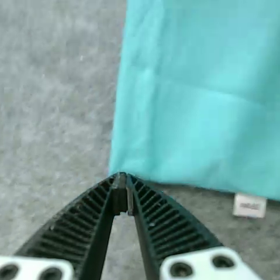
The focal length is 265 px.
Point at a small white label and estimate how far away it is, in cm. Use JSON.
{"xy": [249, 205], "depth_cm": 12.8}
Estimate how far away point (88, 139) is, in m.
0.138
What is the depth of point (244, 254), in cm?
13.7
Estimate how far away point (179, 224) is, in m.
0.089
